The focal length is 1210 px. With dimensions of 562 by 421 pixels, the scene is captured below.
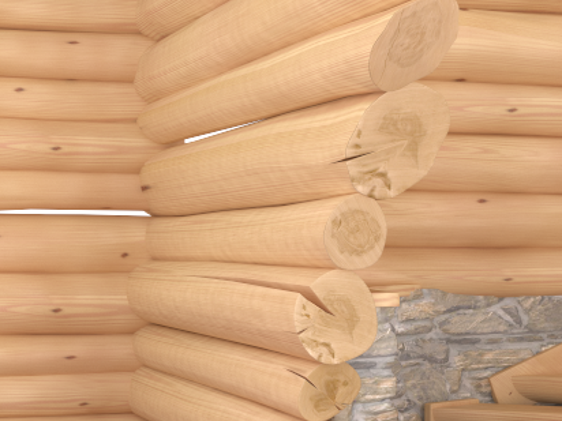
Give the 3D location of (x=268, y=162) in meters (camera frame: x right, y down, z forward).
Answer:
(-0.07, -0.25, 6.41)

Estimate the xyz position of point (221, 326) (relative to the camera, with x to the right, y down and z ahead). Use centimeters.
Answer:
(-33, 65, 682)

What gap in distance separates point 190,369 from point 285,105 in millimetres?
1959

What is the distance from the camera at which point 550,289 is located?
7824mm

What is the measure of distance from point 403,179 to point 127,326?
11.4 ft

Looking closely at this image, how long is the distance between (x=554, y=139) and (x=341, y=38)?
2.81 metres

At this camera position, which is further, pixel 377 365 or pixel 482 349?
pixel 482 349

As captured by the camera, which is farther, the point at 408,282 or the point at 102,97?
the point at 102,97

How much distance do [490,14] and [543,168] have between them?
3.29 ft

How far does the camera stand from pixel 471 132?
7.72m

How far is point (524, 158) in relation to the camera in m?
7.71

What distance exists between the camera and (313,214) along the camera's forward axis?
5947 mm

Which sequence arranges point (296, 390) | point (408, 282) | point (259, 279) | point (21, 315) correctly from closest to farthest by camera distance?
point (296, 390), point (259, 279), point (408, 282), point (21, 315)

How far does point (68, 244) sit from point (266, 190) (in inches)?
95.7

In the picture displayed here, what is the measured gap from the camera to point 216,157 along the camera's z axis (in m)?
7.14

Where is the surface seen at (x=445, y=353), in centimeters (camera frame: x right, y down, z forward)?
(100, 88, 757)

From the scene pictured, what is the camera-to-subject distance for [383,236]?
19.2ft

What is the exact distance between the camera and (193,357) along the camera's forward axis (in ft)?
24.2

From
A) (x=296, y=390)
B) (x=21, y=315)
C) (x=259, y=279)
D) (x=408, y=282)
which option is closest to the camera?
(x=296, y=390)

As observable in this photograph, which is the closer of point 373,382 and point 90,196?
point 373,382

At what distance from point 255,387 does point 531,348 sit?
2.27 m

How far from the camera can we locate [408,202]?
746cm

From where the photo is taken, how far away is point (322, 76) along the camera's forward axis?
5706 mm
